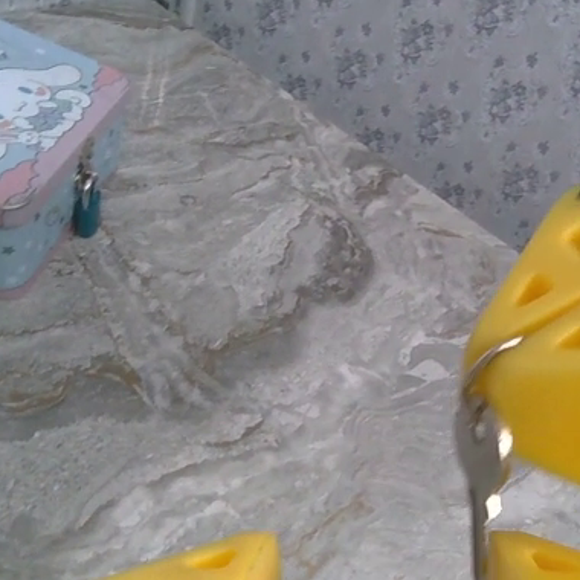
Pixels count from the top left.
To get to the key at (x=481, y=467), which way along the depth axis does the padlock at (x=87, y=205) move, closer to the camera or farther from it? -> Closer
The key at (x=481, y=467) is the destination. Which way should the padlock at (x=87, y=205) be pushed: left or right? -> Right
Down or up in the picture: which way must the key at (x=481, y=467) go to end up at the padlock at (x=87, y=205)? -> Up
